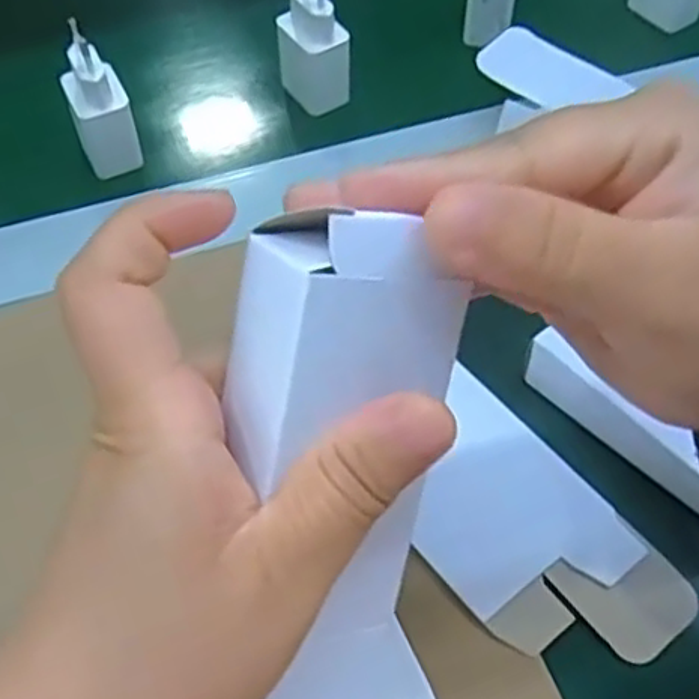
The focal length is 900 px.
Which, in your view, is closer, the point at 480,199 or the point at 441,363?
the point at 480,199

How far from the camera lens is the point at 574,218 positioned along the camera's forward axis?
17.6 cm

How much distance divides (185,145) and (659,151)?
6.422 ft

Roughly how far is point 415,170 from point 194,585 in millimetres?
92

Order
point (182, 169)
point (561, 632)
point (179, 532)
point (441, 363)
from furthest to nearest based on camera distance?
1. point (182, 169)
2. point (561, 632)
3. point (441, 363)
4. point (179, 532)

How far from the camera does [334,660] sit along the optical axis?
0.712 ft

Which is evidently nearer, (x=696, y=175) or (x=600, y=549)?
(x=696, y=175)

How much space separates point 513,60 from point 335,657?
13.94 inches

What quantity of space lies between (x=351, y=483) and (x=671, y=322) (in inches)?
2.79

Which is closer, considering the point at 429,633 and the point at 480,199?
the point at 480,199

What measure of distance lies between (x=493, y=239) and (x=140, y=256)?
7.2 cm

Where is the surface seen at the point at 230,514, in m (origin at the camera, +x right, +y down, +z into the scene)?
(-0.023, 0.032, 0.176)

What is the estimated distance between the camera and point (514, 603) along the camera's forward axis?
13.41 inches

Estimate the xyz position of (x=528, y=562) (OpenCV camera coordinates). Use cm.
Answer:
(6.8, 8.1, 34.6)

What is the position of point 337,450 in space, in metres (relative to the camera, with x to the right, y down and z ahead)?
(-0.002, 0.020, 0.181)

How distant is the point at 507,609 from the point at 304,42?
0.311 metres

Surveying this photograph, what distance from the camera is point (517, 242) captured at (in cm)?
17.5

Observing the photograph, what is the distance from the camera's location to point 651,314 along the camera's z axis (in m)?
0.178

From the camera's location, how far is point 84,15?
1.748 metres

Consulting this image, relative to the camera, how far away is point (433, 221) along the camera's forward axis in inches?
6.89

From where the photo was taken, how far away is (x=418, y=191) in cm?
18.1

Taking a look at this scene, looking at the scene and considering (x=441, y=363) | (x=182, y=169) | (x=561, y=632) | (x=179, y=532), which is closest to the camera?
(x=179, y=532)

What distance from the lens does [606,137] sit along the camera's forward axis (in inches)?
7.47
